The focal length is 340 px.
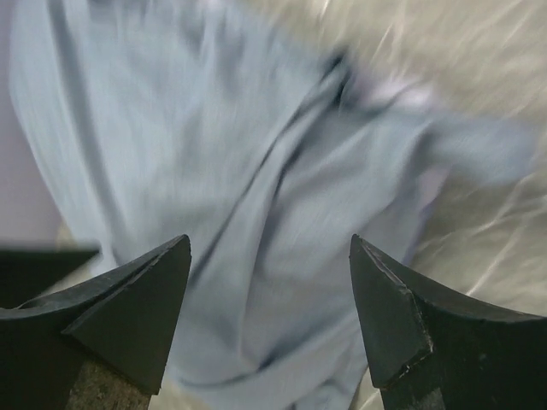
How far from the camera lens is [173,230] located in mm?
263

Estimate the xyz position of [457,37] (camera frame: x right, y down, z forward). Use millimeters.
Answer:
(189, -177, 354)

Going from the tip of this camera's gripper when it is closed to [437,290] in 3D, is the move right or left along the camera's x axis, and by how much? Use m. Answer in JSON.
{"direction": "right", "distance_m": 0.046}

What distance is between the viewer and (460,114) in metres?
0.341

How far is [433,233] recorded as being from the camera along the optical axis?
1.105ft

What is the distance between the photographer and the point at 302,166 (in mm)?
235

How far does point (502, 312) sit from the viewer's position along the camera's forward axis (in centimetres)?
7.1

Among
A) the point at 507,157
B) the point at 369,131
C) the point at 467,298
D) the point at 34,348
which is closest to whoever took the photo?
the point at 34,348

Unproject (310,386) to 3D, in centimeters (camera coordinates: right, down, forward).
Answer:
(3.0, 18.4, 33.4)

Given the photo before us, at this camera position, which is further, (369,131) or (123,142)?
(123,142)

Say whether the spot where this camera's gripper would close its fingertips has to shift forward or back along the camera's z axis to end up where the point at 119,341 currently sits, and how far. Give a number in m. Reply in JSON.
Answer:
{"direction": "back", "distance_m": 0.064}

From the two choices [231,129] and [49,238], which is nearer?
[231,129]

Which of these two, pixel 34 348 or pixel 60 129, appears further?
pixel 60 129

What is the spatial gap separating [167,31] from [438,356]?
1.019 ft

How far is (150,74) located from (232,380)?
28.7cm

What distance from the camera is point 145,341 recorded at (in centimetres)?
10.1

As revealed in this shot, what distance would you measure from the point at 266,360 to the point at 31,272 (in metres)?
0.197

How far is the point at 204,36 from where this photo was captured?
0.275 m

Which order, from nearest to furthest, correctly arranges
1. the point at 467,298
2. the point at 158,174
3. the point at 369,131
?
the point at 467,298 < the point at 369,131 < the point at 158,174

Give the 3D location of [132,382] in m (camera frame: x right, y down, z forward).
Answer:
(-0.041, 0.050, 0.092)

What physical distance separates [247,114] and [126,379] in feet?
0.693

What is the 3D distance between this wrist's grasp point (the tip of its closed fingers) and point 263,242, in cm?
9.8

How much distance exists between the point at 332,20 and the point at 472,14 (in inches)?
6.32

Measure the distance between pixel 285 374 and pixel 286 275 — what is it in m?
0.113

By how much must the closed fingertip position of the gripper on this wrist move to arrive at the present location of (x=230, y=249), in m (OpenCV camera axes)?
(-0.032, 0.016, 0.102)

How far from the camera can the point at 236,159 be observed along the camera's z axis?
251 millimetres

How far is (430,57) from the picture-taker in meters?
0.364
